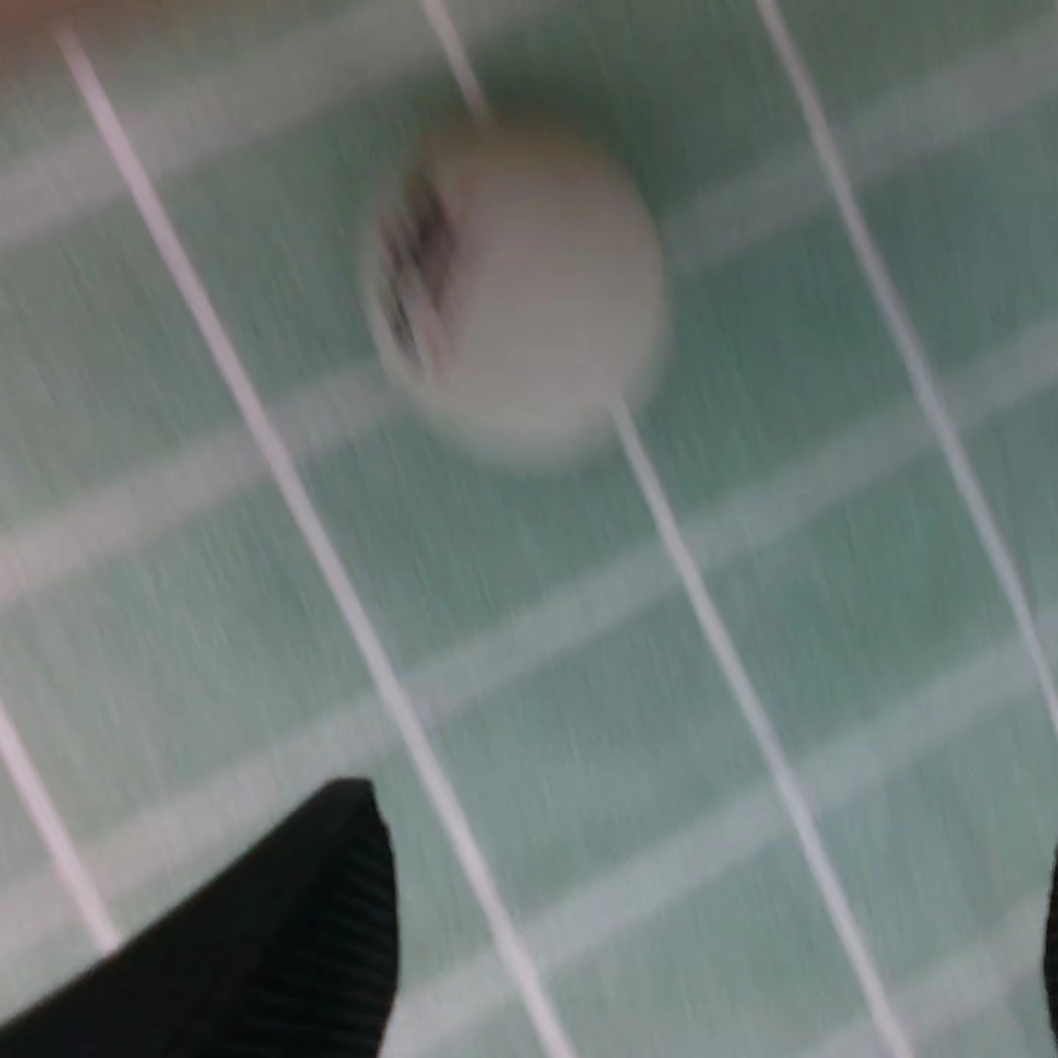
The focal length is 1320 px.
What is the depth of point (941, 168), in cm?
19.5
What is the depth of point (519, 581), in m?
0.184
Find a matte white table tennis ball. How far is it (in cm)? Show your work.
Location: (513, 284)
Opposite edges: (514, 125), (514, 466)
Size in the image = 466 − 125 = 341 px
Physical size ≈ 4.5 cm
Distance from the camera = focal length × physical size ÷ size in the image = 1320 × 4.5 ÷ 341 = 17.4 cm
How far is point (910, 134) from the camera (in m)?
0.193
